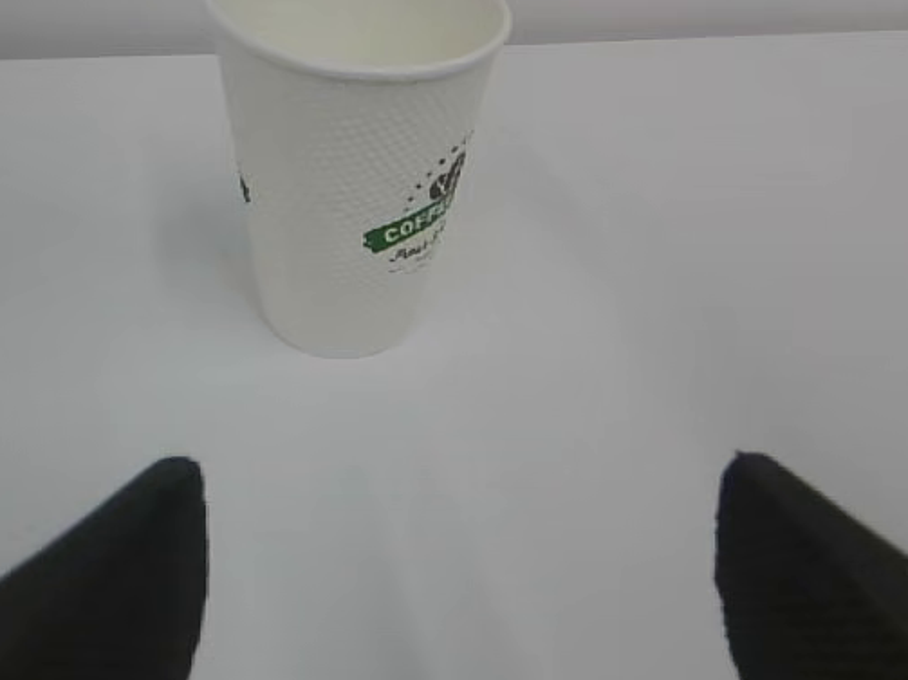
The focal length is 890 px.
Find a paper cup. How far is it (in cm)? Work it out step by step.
Position in the image: (352, 156)
Opposite edges: (237, 163), (475, 122)
Size in the image = sqrt((475 - 237)^2 + (163 - 122)^2) = 242 px
Real size: about 7.1 cm
Depth = focal length * real size / size in the image = 890 * 7.1 / 242 = 26.1 cm
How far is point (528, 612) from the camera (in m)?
0.242
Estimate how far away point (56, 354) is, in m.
0.291
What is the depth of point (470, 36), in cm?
27.0
